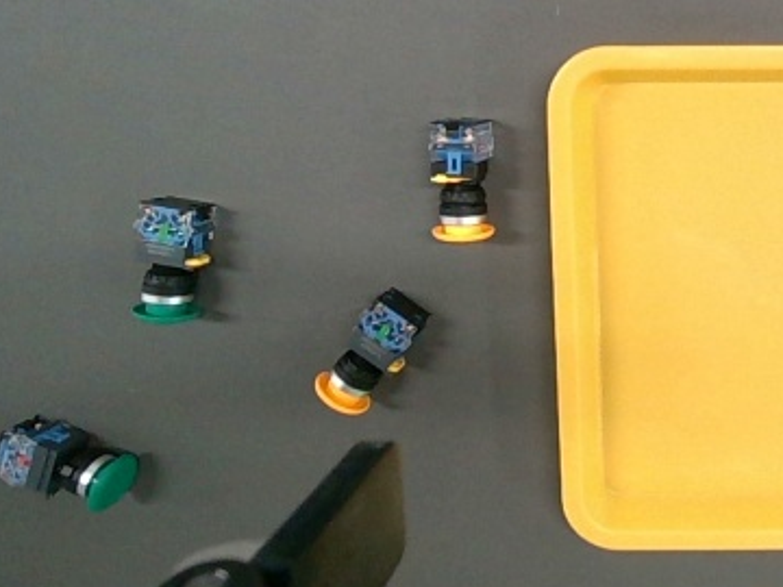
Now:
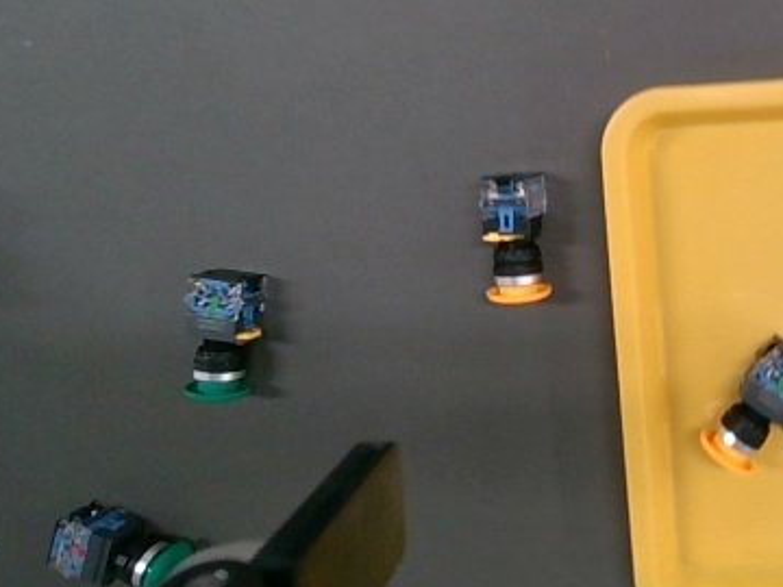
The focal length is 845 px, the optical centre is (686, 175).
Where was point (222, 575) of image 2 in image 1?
on the gripper
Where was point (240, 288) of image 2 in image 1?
[190, 216]
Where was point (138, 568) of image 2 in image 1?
[83, 478]
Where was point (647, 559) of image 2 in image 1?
[573, 482]
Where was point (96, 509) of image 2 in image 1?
[40, 423]
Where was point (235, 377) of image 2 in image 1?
[183, 301]
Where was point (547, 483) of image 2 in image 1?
[483, 411]
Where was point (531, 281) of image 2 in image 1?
[476, 222]
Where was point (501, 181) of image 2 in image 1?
[450, 126]
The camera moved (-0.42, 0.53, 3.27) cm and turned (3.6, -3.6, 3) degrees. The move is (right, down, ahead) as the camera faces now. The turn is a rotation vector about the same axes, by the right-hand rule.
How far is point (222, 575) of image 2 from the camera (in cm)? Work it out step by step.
Match in image 1: it moves with the camera, so can't triangulate
Depth by eye ≈ 10.9 cm
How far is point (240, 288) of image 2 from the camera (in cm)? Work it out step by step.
Match in image 1: (190, 216)
Lens distortion: small
With the camera's turn undone = (190, 216) rotated by (-3.6, 3.6, -3) degrees = (260, 291)
Shift in x = 260 - 240 = 20 px
Pixels from centre = 260 - 686 = -426 px
Depth = (focal length * move right - pixels from centre * move ahead) / shift = (845 * (-0.42) - (-426) * 3.27) / 20 = (-354.9 - (-1393.02)) / 20 = 1038.12 / 20 = 51.9 cm
